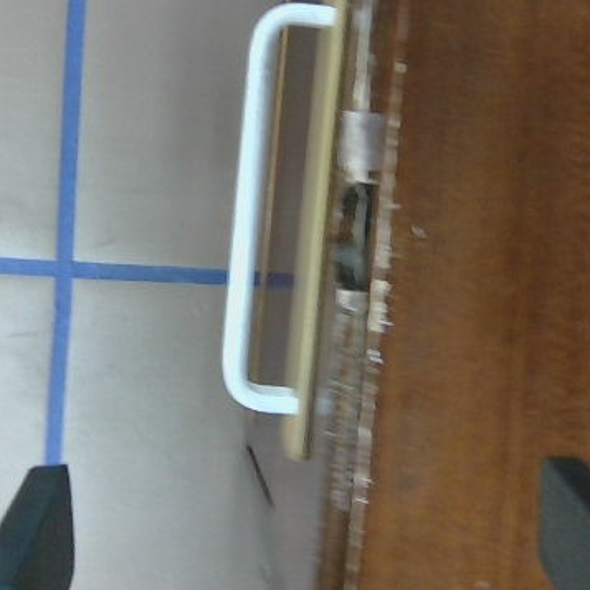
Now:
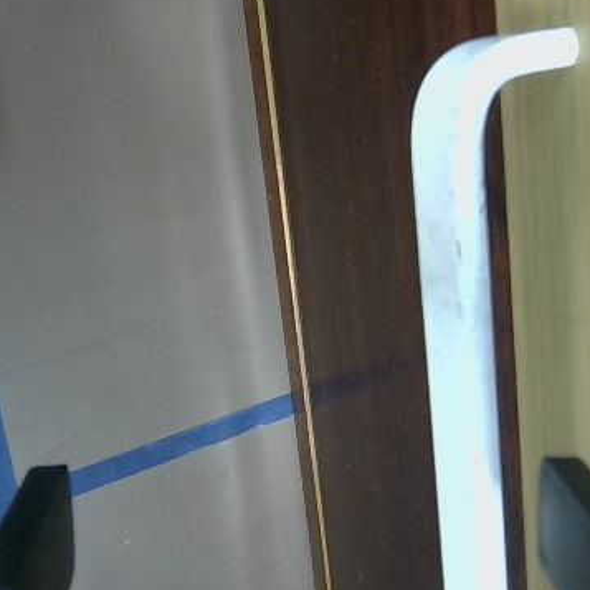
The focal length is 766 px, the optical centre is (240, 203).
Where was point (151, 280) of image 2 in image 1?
[183, 163]
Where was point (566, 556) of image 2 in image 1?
on the gripper
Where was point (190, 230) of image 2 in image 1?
[216, 140]
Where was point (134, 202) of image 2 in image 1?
[185, 112]
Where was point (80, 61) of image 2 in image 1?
[173, 21]
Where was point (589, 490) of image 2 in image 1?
on the gripper
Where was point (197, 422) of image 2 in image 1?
[190, 264]
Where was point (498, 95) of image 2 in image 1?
[319, 44]
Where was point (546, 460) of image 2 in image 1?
on the gripper
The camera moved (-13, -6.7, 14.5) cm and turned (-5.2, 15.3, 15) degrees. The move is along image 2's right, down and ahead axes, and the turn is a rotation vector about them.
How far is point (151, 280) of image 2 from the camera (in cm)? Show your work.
In image 1: (183, 163)
Lens distortion: small
Without the rotation = (183, 163) rotated by (5.2, -15.3, -15) degrees = (-50, 134)
Parallax in x = -50 - 151 = -201 px
Pixels from centre = -50 - 240 = -290 px
Depth = (focal length · move right - pixels from centre · move ahead) / parallax = (766 · (-13) - (-290) · 14.5) / (-201) = (-9958 - (-4205)) / (-201) = -5753 / (-201) = 28.6 cm
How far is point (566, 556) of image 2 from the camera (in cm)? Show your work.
In image 1: it moves with the camera, so can't triangulate
Depth by eye ≈ 13.4 cm
